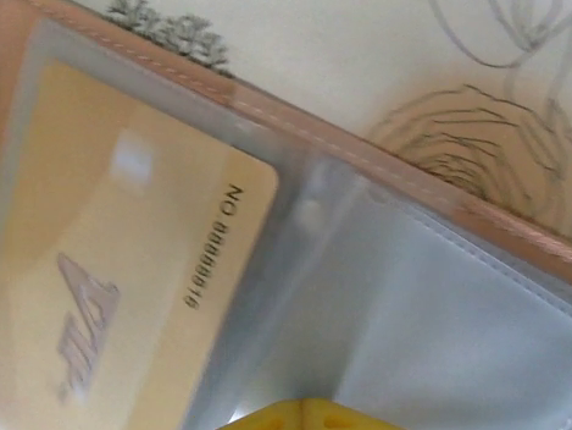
Operator: what depth is pixel column 484, row 51 at
Robot: Approximately 7.9cm.
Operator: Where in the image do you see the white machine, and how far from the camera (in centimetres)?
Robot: I can't tell, because I don't see any white machine.
Operator: the depth at the card holder at pixel column 476, row 230?
Robot: I'd estimate 8.2cm.
